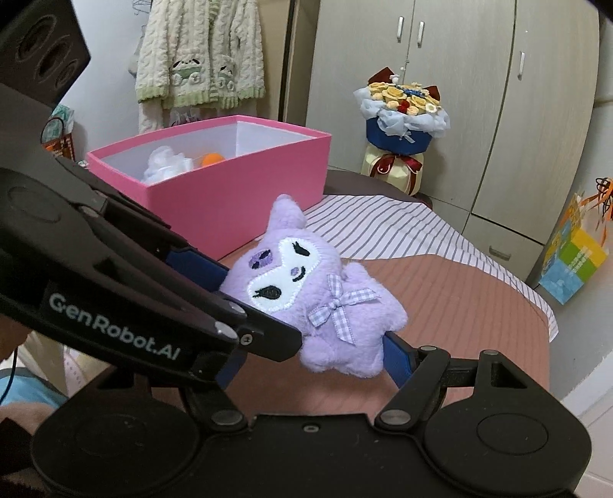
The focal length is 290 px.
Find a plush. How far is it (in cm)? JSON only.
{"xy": [294, 277], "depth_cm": 13.6}
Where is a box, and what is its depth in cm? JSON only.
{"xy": [220, 204], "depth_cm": 26.6}
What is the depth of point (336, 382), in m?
0.21
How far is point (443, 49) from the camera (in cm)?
65.3
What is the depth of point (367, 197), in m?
0.47
